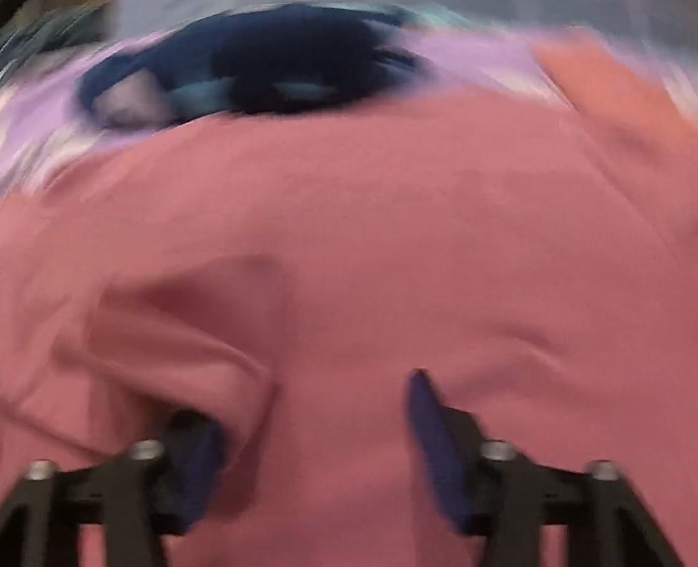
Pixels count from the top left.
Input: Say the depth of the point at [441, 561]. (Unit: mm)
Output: About 92 mm
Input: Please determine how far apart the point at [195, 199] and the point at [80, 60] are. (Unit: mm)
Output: About 563 mm
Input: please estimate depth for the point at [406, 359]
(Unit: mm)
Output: About 132 mm
